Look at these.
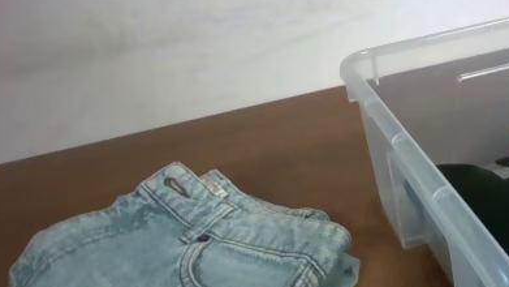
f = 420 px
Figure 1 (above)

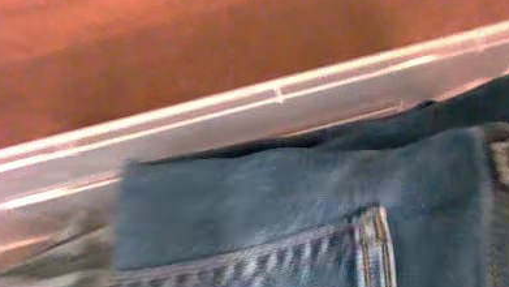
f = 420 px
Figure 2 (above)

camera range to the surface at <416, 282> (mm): 146
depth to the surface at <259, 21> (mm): 320
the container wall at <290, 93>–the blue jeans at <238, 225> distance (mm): 60
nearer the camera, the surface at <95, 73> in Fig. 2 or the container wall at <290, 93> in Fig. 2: container wall at <290, 93> in Fig. 2
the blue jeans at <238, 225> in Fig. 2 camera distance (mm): 163
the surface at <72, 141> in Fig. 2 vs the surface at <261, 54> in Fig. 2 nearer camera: surface at <72, 141> in Fig. 2
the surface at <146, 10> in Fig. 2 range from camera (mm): 335
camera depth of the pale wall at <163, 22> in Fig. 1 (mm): 591
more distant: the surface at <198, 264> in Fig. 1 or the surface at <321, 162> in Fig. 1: surface at <321, 162> in Fig. 1
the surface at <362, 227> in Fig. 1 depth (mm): 356
